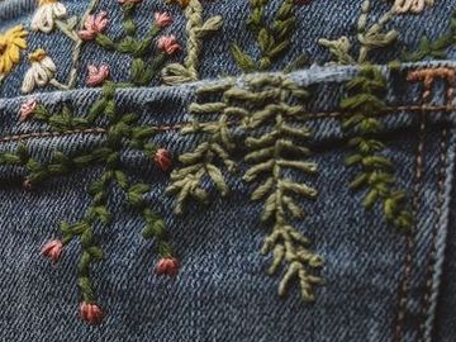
The maximum extent of the embroidered stem @ (371, 146) is roughly four centimetres.
